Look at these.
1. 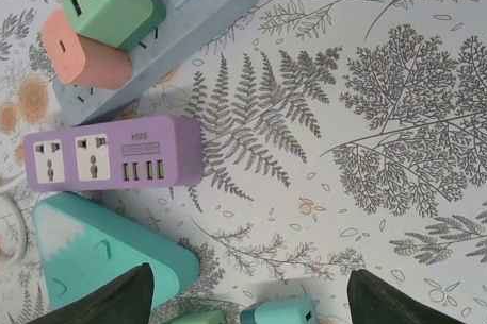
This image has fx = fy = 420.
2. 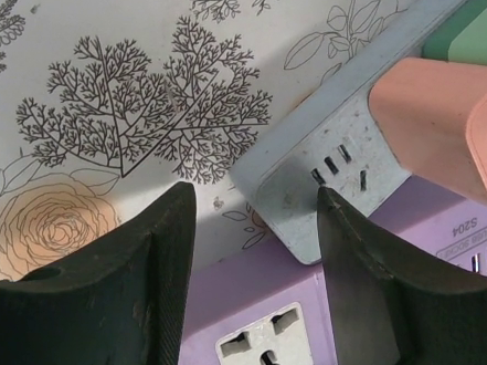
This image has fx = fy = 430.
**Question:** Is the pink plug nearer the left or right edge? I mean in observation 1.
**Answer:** left

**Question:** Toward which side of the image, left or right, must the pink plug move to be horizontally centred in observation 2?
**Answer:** left

